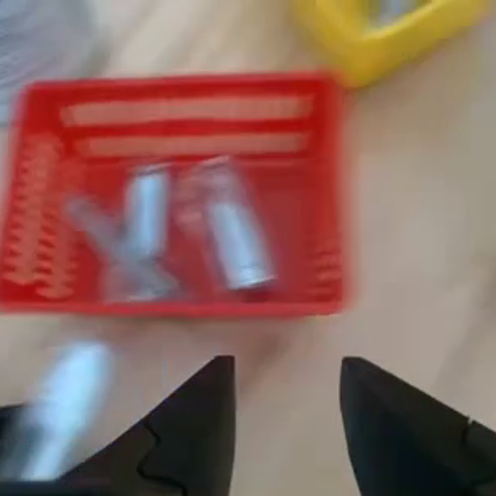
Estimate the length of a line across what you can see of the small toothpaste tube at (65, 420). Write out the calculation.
Physical size ≈ 2.3 cm
Opposite edges: (32, 403), (87, 431)
Size in the image = √((87 − 32)² + (431 − 403)²) = 62 px
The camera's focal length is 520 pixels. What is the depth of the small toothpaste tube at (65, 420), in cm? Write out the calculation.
Depth = focal length × physical size ÷ size in the image = 520 × 2.3 ÷ 62 = 19.3 cm
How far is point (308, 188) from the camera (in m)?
0.276
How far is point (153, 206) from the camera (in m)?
0.268
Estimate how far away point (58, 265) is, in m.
0.259
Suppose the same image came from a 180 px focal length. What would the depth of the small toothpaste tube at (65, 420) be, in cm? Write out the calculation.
Depth = focal length × physical size ÷ size in the image = 180 × 2.3 ÷ 62 = 6.7 cm
